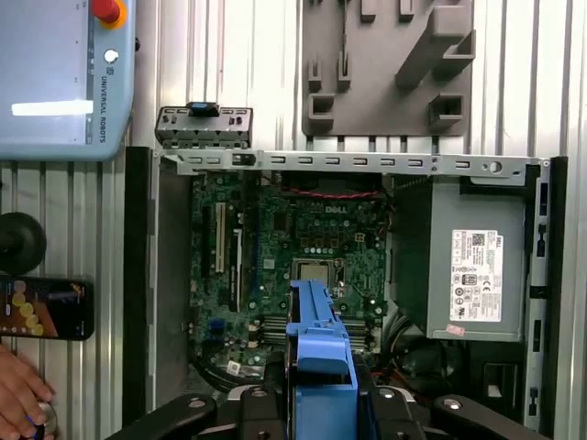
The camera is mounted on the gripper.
the white sticker located at (x=478, y=249) size along longest axis (centimetres) = 7.7
width across the white sticker located at (x=478, y=249) (centimetres) = 4.2
closer to camera (the white sticker located at (x=478, y=249) vs the motherboard located at (x=268, y=229)) = white sticker
straight-line distance the phone located at (x=41, y=307) to the motherboard located at (x=268, y=229) (centimetres) = 31.9
